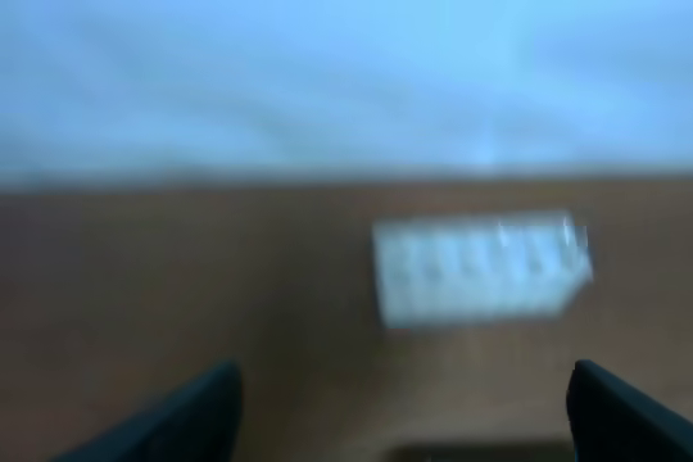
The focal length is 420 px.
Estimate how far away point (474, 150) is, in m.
0.482
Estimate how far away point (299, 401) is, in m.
0.390
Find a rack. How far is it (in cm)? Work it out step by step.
Location: (481, 267)
Edges: (376, 275), (591, 260)
Apparent size = √((591 − 376)² + (275 − 260)²) = 216 px
True size ≈ 19.8 cm
Depth = focal length × true size ÷ apparent size = 420 × 19.8 ÷ 216 = 38.5 cm
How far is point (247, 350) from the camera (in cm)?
41.8
